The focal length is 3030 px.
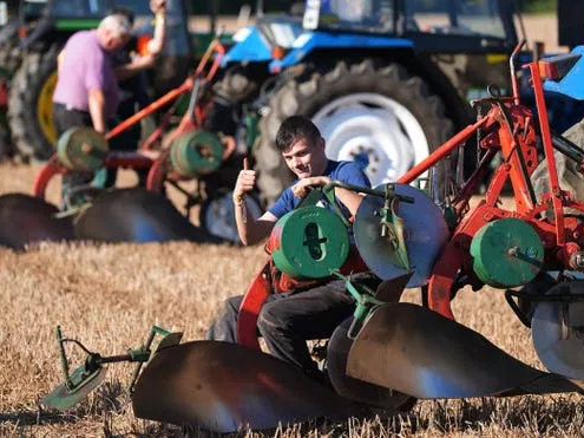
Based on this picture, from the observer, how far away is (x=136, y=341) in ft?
42.7

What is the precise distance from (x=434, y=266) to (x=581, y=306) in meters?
0.50

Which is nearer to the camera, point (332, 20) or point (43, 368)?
point (43, 368)

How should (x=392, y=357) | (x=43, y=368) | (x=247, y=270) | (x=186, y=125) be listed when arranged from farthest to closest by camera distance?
(x=186, y=125) > (x=247, y=270) > (x=43, y=368) > (x=392, y=357)

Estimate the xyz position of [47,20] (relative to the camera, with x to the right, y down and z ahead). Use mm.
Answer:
(-2308, -1873, 28626)

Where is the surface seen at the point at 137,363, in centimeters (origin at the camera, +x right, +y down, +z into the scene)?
(-56, 52, 1100)

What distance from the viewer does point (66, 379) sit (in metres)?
9.95

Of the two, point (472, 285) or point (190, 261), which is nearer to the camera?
point (472, 285)

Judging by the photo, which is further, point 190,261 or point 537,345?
point 190,261

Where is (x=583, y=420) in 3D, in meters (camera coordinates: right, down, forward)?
(1.00, 0.69, 10.42)

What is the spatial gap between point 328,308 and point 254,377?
14.9 inches

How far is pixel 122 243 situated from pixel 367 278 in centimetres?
899

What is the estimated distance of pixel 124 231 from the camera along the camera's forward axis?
1887 centimetres

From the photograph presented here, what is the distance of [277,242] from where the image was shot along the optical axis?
374 inches

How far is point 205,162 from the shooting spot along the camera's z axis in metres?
19.5

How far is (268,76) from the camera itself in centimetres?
2211

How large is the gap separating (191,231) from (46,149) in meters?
9.44

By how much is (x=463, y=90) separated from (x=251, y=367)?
11.1 m

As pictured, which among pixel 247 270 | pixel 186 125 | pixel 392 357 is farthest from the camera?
pixel 186 125

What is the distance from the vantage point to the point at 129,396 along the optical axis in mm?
10926

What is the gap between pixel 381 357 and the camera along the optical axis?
947cm

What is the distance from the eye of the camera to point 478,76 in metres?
20.7

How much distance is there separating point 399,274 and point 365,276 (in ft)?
1.03
